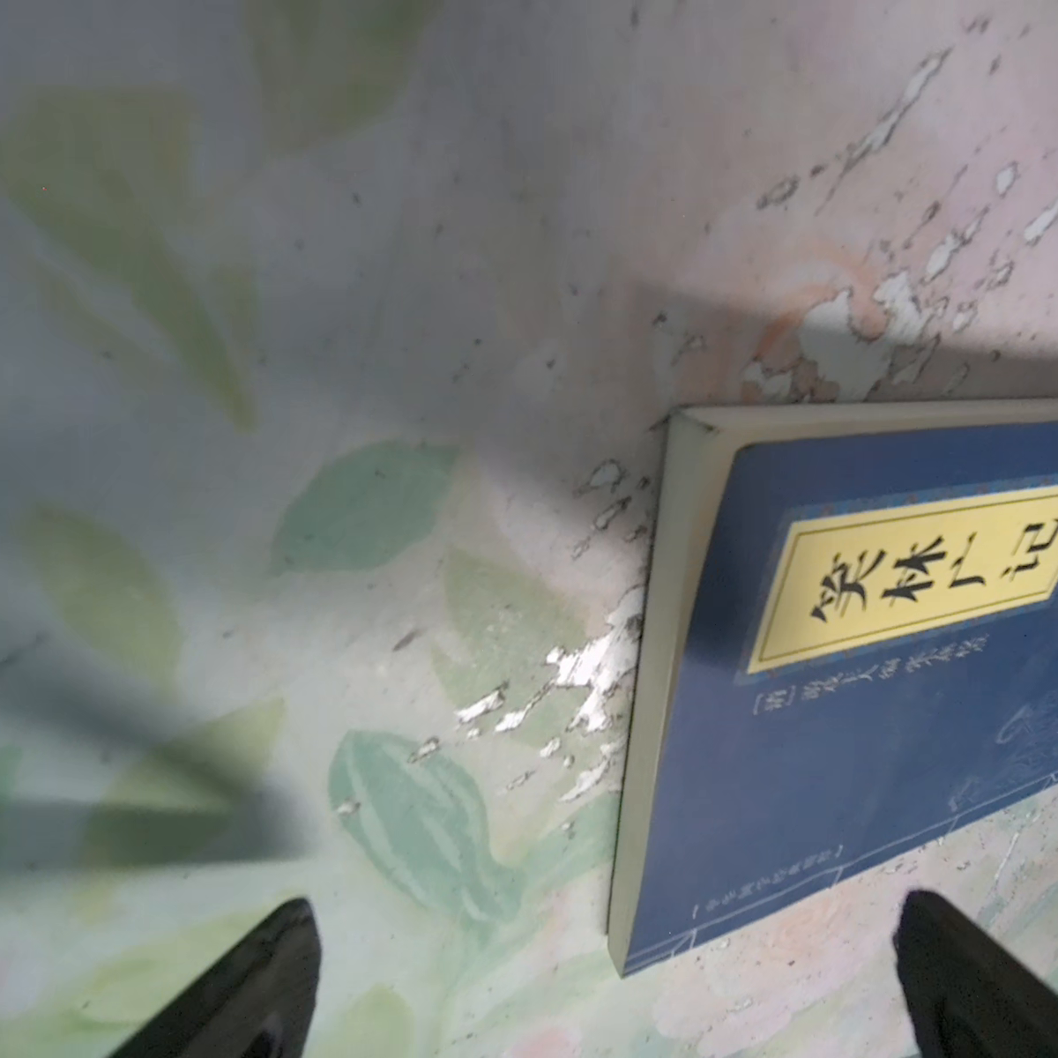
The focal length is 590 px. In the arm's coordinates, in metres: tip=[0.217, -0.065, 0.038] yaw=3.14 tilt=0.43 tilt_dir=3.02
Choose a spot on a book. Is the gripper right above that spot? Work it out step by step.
Book: pixel (925, 575)
Where the gripper would land: (535, 779)
Offset right in the picture ≈ 0.080 m
Offset up in the picture ≈ 0.032 m
Picture right, in the arm's axes = (cos(yaw), sin(yaw)) = (cos(3.14), sin(3.14)) = (-1.000, 0.002)
Picture up, in the arm's axes = (-sin(yaw), cos(yaw)) = (-0.002, -1.000)
Move = offset right × picture right + offset up × picture up = 0.080 × (-1.000, 0.002) + 0.032 × (-0.002, -1.000) = (-0.080, -0.032) m
New position = tip + move = (0.217, -0.065) + (-0.080, -0.032) = (0.137, -0.097) m
Distance to move = √((-0.080)² + (-0.032)²) = 0.086 m
Lined up (within 0.02 m)? 0.086 ≥ 0.02, so no
